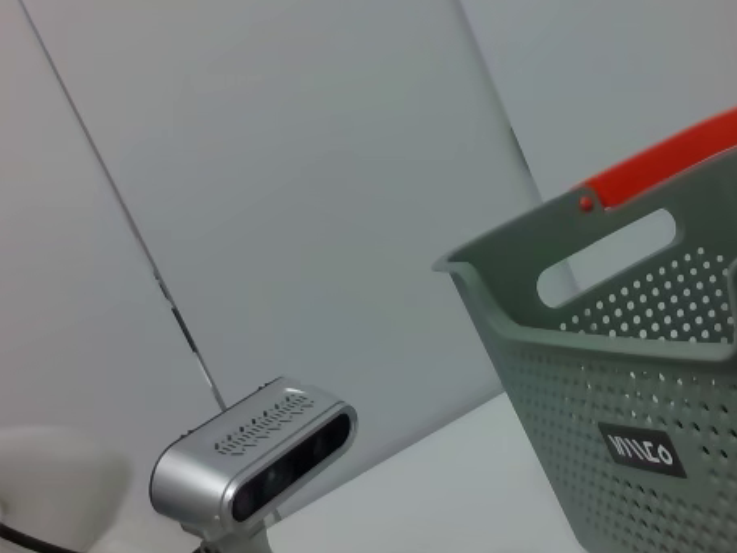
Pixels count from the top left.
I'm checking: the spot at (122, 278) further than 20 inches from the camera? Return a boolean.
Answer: true
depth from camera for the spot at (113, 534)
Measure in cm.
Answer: approximately 48.8 centimetres
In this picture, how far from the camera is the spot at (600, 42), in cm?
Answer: approximately 79.8 centimetres
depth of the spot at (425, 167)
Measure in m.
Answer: approximately 0.929 metres
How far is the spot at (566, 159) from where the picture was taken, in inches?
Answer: approximately 35.4 inches
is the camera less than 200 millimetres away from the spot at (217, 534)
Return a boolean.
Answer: false
